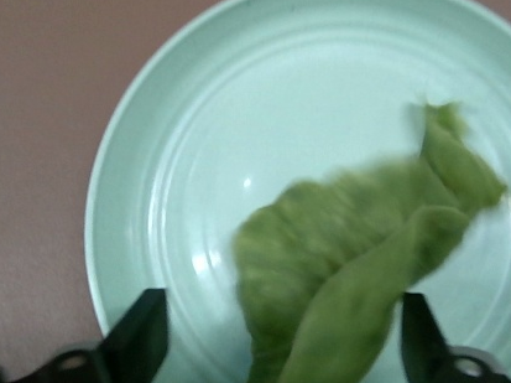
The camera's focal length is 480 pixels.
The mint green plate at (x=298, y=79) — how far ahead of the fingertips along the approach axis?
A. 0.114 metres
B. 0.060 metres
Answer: B
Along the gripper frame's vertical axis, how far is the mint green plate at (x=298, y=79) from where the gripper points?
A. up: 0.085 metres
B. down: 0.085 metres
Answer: A
